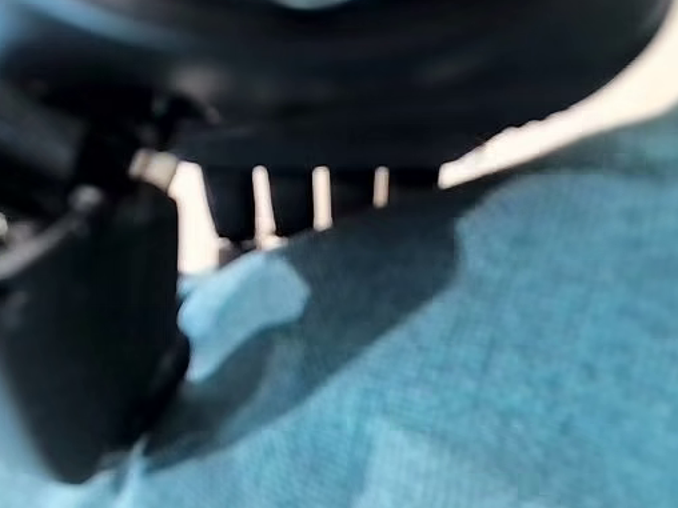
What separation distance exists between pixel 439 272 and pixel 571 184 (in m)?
0.034

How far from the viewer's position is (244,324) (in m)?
0.096

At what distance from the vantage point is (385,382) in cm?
7.9

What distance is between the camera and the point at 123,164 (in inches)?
2.53

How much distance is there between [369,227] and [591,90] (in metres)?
0.051

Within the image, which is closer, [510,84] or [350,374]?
[510,84]

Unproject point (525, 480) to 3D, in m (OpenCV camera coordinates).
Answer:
(0.031, 0.038, 0.066)

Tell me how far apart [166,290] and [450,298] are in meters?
0.057

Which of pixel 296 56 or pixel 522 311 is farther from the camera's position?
pixel 522 311

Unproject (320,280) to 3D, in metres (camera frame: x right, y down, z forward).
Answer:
(-0.004, 0.006, 0.093)

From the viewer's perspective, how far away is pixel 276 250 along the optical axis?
101mm

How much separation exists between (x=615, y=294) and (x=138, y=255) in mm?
87

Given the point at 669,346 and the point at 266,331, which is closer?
the point at 669,346

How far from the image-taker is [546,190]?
0.087 meters

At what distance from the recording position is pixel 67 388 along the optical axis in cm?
7.0

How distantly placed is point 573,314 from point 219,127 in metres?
0.072

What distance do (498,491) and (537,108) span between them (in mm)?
64

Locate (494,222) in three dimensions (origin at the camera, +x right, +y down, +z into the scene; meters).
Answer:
(0.034, -0.007, 0.087)

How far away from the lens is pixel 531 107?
2.60 inches

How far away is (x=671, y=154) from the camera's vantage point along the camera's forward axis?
8.7 centimetres

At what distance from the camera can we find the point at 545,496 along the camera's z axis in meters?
0.065
